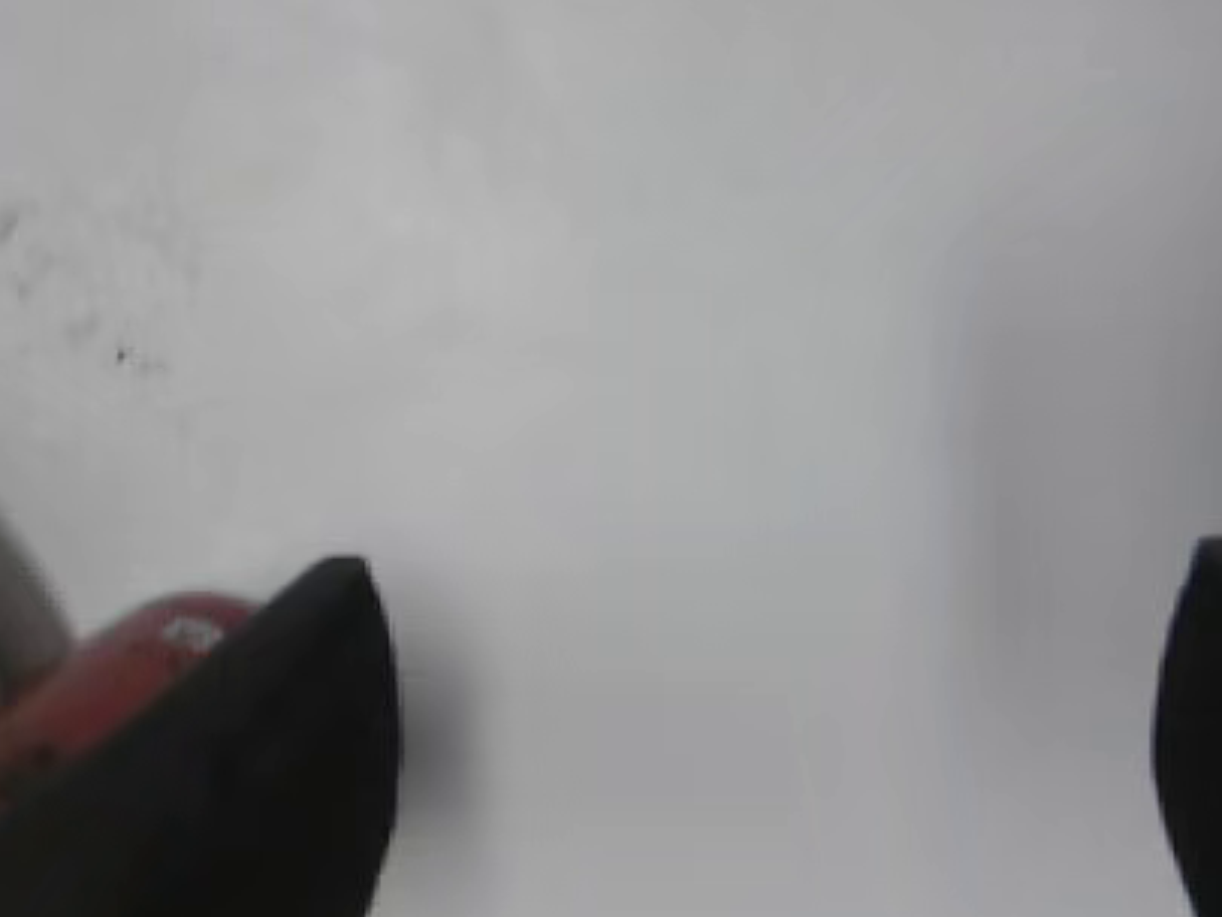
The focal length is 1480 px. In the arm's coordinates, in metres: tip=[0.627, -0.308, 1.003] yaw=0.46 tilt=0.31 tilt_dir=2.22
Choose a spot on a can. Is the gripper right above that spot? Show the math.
Can: at (4, 755)
Going straight down, the gripper lands at: (824, 361)
Gap right in the picture ≈ -0.139 m
Gap up in the picture ≈ -0.057 m
Picture right, in the arm's axes = (cos(yaw), sin(yaw)) = (cos(0.46), sin(0.46)) = (0.896, 0.444)
Picture up, in the arm's axes = (-sin(yaw), cos(yaw)) = (-0.444, 0.896)
Move = gap right × picture right + gap up × picture up = -0.139 × (0.896, 0.444) + (-0.057) × (-0.444, 0.896) = (-0.099, -0.113) m
New position = tip + move = (0.627, -0.308) + (-0.099, -0.113) = (0.528, -0.421) m
Distance to move = √((-0.099)² + (-0.113)²) = 0.150 m
Lined up (within 0.02 m)? 0.150 ≥ 0.02, so no
